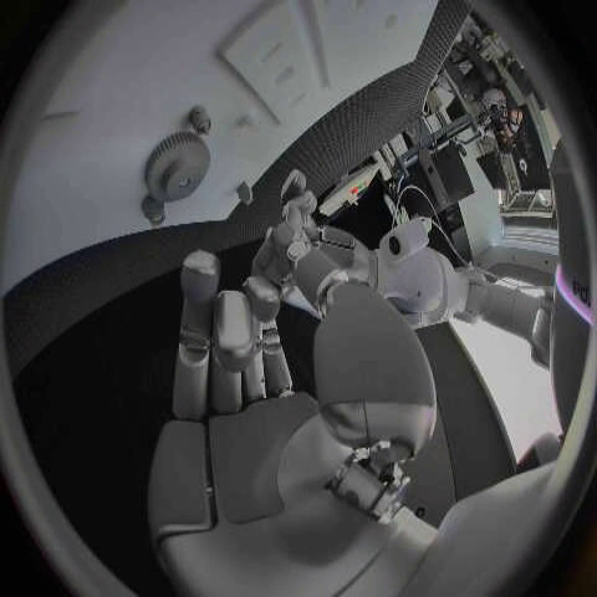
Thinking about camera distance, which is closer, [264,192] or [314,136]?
[314,136]

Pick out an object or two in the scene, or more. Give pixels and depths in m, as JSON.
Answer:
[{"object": "gear", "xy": [175, 166], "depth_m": 0.099}]

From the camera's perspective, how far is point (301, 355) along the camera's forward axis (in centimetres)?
122.9

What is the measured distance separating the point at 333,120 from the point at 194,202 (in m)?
0.228

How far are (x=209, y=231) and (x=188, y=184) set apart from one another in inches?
6.85

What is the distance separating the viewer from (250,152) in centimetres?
17.1

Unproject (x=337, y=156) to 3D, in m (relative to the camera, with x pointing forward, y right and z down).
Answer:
(0.341, 0.107, -0.272)

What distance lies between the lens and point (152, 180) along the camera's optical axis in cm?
9.4

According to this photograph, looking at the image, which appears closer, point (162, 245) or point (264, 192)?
point (162, 245)

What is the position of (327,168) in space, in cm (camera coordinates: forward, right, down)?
(38.5, 9.1, -27.0)

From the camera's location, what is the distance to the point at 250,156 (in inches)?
6.98

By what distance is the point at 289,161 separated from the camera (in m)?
0.252

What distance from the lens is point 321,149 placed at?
0.907 ft

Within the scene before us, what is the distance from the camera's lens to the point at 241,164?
0.182 metres

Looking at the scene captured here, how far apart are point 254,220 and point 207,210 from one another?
0.640 feet

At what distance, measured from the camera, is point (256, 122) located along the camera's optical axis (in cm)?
13.4

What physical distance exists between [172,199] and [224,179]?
0.086m
